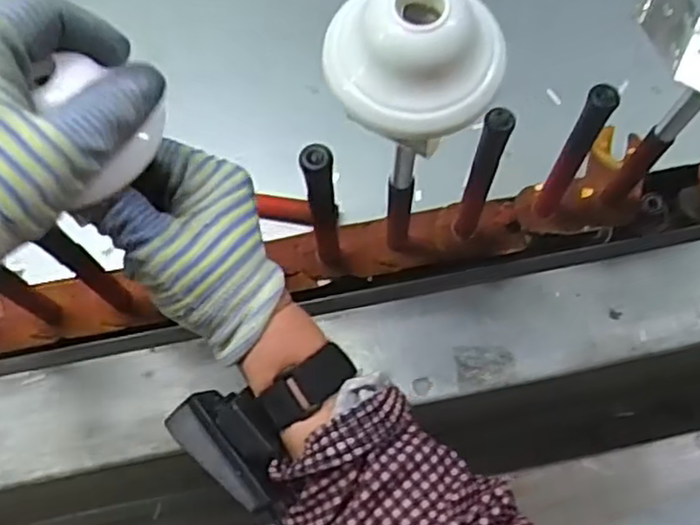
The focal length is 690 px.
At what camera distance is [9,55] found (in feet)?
0.902

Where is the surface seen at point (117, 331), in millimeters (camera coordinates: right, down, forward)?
(-174, 52, 522)

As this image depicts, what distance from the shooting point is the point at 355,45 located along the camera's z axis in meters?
0.325

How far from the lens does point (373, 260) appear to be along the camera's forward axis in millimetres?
527

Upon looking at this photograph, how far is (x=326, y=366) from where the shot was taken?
0.362 meters

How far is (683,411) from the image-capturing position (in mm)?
646

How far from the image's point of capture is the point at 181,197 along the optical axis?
33.6cm

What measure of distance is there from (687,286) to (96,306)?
45.1 centimetres

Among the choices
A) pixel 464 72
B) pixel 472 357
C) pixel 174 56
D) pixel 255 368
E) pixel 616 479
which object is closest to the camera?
pixel 464 72

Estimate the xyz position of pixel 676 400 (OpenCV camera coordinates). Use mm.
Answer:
(312, 132, 640)

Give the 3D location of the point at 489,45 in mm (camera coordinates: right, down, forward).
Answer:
(63, -96, 318)

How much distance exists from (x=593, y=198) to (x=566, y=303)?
8.3 centimetres

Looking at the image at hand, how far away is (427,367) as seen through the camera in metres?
0.511

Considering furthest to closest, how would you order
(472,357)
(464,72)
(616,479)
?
(616,479) > (472,357) > (464,72)

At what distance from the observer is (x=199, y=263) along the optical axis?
327 millimetres

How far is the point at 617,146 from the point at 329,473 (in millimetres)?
371

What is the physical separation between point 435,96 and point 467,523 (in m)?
0.198

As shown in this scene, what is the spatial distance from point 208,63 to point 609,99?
0.549m

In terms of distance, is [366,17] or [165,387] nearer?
[366,17]

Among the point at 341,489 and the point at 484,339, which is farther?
the point at 484,339

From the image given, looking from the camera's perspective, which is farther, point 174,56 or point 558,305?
point 174,56

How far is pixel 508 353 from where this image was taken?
51.3 cm

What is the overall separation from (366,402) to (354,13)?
18.2 cm
